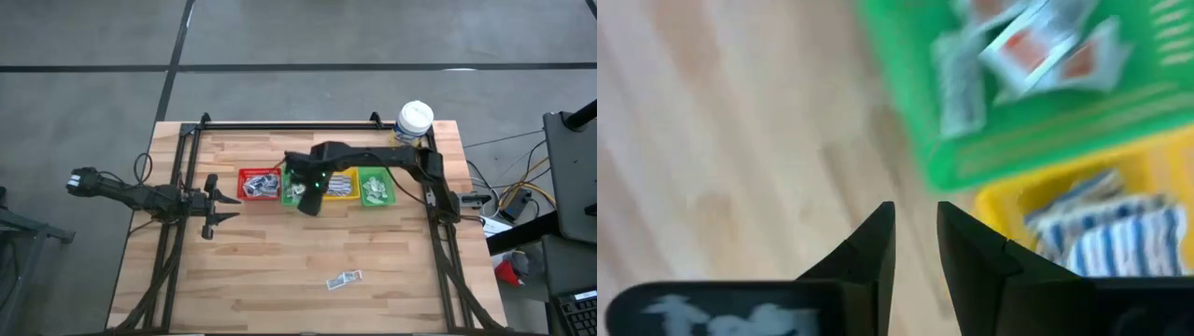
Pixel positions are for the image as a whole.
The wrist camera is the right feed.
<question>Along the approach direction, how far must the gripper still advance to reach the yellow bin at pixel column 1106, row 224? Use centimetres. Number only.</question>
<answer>5.2</answer>
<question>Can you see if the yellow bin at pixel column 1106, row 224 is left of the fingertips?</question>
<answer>nope</answer>
